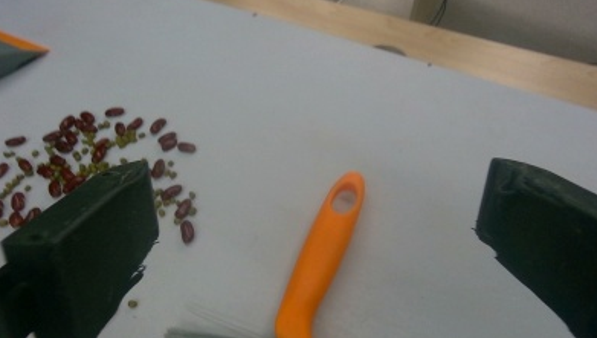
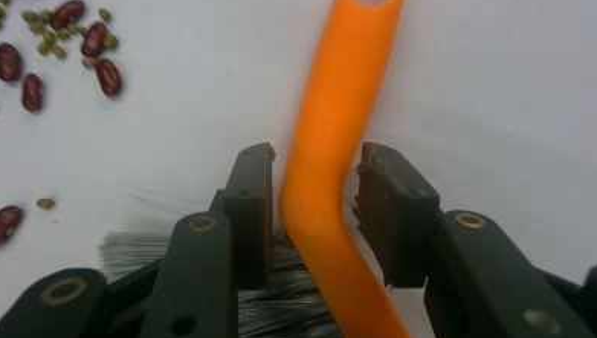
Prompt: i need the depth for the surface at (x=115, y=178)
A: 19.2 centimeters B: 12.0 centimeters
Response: B

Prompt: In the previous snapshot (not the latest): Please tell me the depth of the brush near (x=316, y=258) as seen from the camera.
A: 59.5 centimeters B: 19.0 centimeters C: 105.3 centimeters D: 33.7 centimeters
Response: B

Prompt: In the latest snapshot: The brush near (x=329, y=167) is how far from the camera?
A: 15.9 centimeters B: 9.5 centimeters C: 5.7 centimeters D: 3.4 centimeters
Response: B

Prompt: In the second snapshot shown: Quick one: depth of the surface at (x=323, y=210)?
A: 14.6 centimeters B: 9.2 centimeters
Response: B

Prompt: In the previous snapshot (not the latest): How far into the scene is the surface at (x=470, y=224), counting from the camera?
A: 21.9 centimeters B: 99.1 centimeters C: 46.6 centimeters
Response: A

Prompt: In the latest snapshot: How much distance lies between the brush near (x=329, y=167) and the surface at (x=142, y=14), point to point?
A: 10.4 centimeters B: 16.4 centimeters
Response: A

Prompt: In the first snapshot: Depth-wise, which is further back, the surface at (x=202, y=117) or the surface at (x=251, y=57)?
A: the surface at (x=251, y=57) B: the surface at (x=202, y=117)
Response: A

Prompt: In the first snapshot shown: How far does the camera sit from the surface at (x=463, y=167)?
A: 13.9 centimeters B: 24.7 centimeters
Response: B

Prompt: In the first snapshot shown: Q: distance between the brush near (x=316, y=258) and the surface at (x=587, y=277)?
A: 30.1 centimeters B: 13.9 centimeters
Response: B

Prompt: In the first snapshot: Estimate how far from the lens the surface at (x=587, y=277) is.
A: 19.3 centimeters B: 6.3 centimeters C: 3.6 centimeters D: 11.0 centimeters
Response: B

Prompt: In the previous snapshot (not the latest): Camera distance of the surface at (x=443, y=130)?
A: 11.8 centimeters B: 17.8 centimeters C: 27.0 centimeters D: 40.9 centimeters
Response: C

